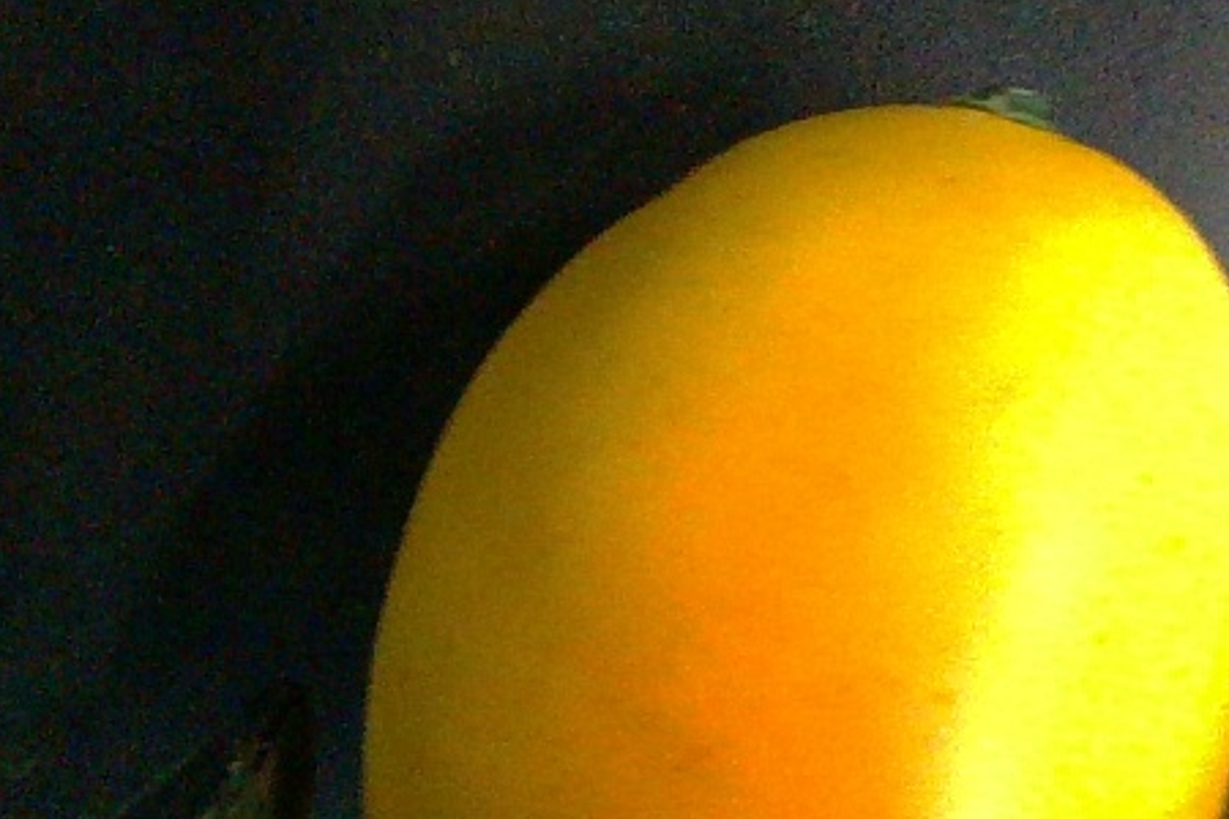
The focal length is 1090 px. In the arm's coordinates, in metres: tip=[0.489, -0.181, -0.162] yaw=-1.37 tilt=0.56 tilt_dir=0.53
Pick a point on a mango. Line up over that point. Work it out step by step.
Mango: at (837, 607)
Where the gripper would land: (703, 726)
Gap right in the picture: about 0.011 m
Gap up in the picture: about 0.015 m
Picture right, in the arm's axes = (cos(yaw), sin(yaw)) = (cos(-1.37), sin(-1.37)) = (0.199, -0.980)
Picture up, in the arm's axes = (-sin(yaw), cos(yaw)) = (0.980, 0.199)
Move = gap right * picture right + gap up * picture up = 0.011 * (0.199, -0.980) + 0.015 * (0.980, 0.199) = (0.017, -0.008) m
Goal = tip + move = (0.489, -0.181) + (0.017, -0.008) = (0.506, -0.189) m
Distance to move = sqrt(0.017^2 + (-0.008)^2) = 0.019 m
Lined up before the move (within 0.02 m)? 0.019 < 0.02, so yes
